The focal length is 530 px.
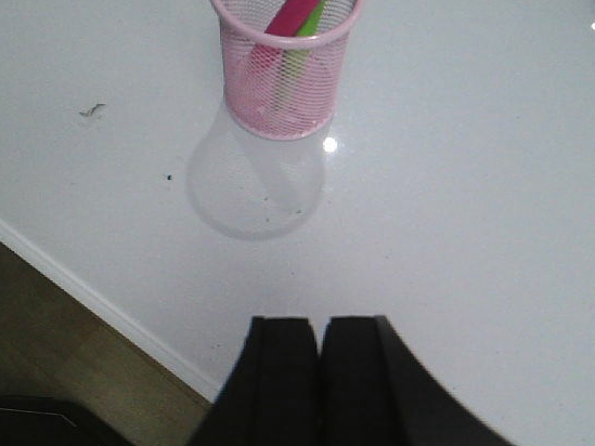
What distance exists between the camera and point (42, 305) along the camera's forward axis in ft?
3.17

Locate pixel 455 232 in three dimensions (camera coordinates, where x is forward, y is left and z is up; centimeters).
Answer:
(35.4, -10.6, -0.6)

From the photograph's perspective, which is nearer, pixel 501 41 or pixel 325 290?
pixel 325 290

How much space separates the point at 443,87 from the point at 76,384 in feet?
2.66

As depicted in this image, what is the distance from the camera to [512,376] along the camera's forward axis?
1.043 feet

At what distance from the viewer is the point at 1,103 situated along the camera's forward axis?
1.212ft

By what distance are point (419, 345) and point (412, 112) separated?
171 millimetres

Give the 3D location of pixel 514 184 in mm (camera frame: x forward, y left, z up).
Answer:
(372, -152, 27)

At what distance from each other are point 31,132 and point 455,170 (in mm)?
289

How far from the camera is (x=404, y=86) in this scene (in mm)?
401

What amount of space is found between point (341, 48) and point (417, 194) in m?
0.11

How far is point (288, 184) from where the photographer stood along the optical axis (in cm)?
36.0

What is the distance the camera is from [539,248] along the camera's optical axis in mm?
354

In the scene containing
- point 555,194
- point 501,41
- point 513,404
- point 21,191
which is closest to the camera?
point 513,404

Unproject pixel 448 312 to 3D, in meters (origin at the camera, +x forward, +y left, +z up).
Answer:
(0.331, -0.094, -0.056)

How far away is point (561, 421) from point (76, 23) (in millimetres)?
422

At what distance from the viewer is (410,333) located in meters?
0.32

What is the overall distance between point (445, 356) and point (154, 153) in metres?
0.23

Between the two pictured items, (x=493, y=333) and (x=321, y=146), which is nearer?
(x=493, y=333)

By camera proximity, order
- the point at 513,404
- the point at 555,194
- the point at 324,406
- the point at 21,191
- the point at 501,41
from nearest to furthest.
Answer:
the point at 324,406 → the point at 513,404 → the point at 21,191 → the point at 555,194 → the point at 501,41

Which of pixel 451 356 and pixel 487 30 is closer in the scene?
pixel 451 356

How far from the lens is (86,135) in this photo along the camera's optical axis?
0.36 m

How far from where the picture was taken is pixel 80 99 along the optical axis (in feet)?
1.23
